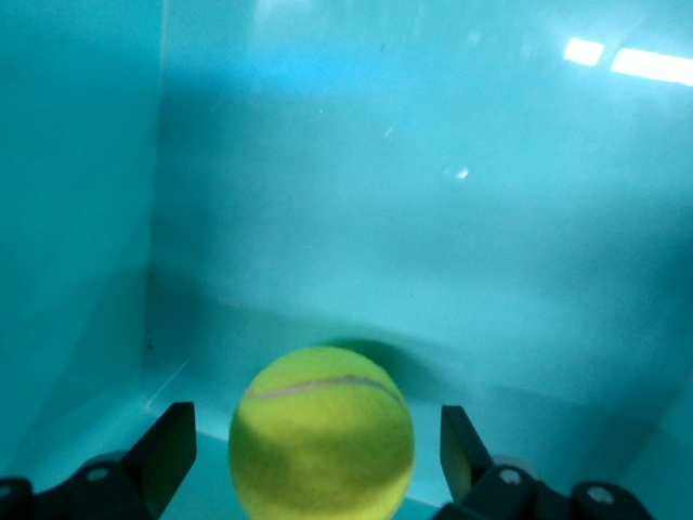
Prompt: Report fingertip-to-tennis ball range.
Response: 0.036 meters

